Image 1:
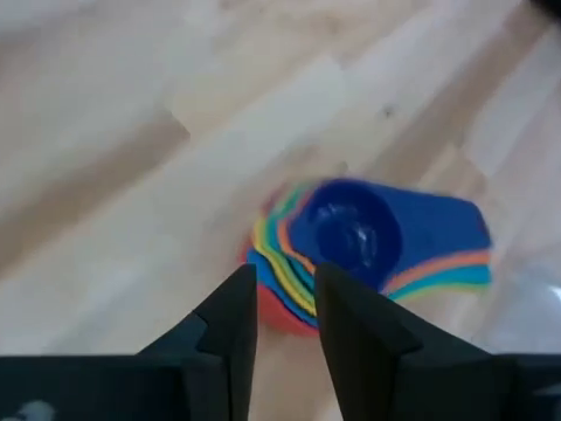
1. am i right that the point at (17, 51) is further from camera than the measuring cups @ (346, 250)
Yes.
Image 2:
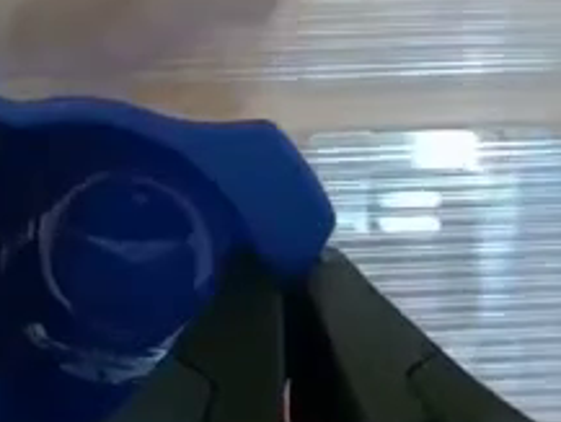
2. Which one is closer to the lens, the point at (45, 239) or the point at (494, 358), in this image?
The point at (45, 239).
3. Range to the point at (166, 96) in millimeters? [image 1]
255 mm.
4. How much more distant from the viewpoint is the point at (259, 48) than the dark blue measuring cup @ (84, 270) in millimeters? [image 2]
27 mm.
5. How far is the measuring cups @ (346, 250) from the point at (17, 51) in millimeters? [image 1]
236 mm.
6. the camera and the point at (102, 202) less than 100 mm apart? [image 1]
No.
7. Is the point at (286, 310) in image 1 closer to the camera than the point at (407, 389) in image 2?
No.
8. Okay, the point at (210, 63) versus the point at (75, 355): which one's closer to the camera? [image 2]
The point at (75, 355).
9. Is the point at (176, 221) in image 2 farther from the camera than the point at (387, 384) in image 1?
Yes.
